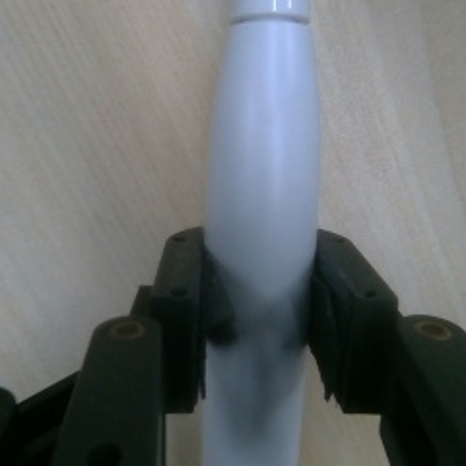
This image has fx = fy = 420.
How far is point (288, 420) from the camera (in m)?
0.094
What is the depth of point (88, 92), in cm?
11.3
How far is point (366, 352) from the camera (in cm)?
7.3
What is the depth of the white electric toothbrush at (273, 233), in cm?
8.7
